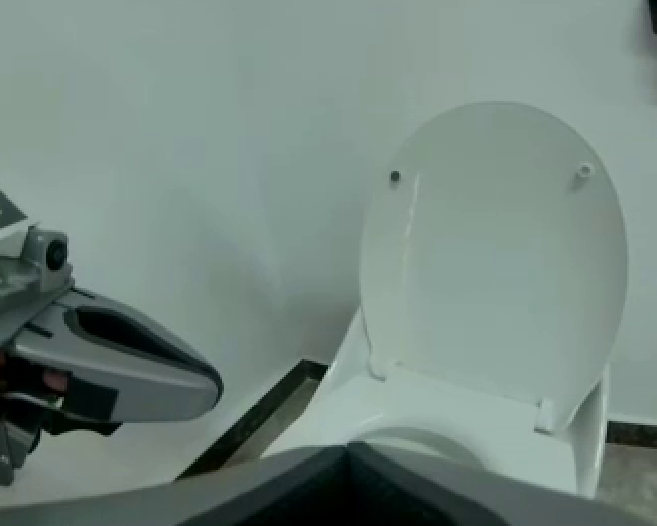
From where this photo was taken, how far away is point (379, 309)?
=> ~49.0 cm
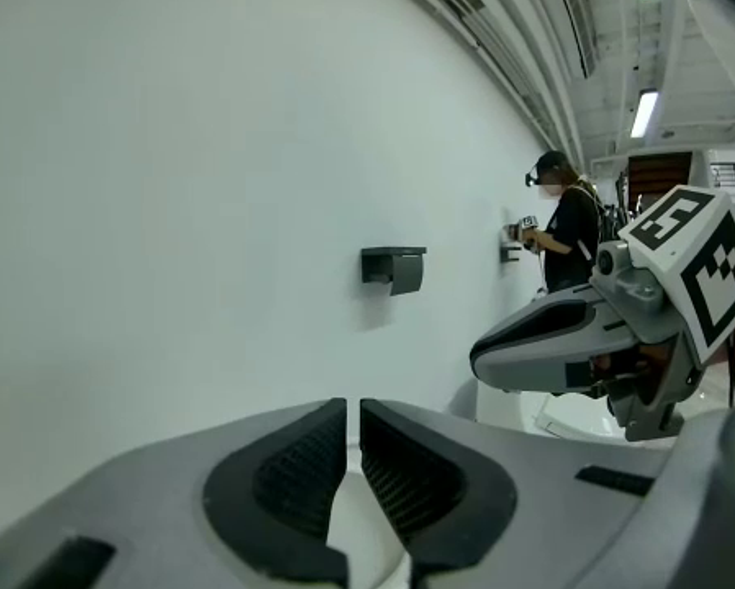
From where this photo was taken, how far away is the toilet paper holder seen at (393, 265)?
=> ~63.6 cm
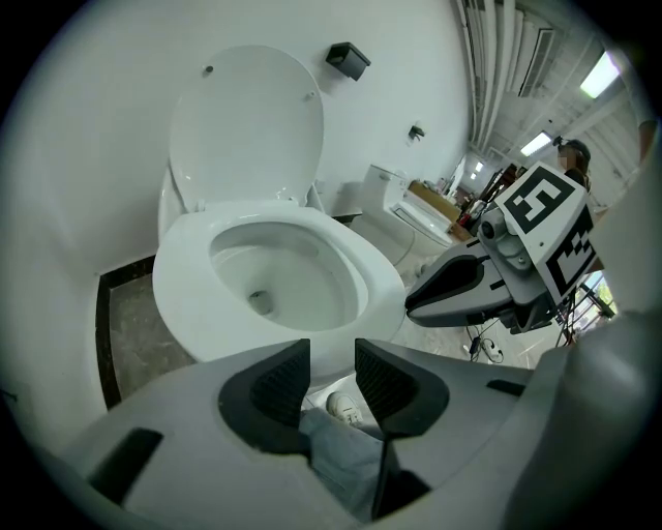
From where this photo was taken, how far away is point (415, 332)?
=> ~85.2 cm
